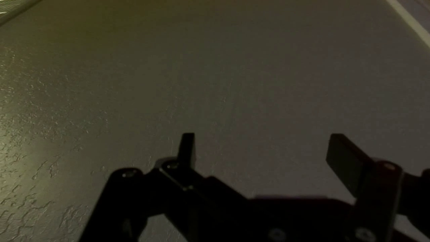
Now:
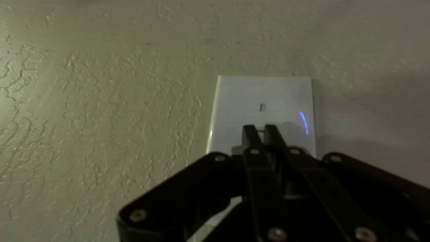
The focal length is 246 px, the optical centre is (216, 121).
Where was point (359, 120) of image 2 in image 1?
out of view
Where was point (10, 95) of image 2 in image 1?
out of view
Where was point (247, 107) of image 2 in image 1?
out of view
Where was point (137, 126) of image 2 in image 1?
out of view
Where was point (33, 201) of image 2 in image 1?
out of view
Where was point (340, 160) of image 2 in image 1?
on the gripper
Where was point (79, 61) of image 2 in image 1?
[73, 218]
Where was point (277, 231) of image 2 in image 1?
on the gripper
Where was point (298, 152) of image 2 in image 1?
on the gripper
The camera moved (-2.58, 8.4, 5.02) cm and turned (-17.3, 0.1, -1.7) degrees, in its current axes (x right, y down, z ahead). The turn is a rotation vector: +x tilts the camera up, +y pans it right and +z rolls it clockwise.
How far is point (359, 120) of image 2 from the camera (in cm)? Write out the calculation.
Same point in image 1: out of view, so can't triangulate
Depth by eye ≈ 18.5 cm
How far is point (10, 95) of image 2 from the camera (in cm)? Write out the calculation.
Same point in image 1: out of view, so can't triangulate
Depth by eye ≈ 26.3 cm
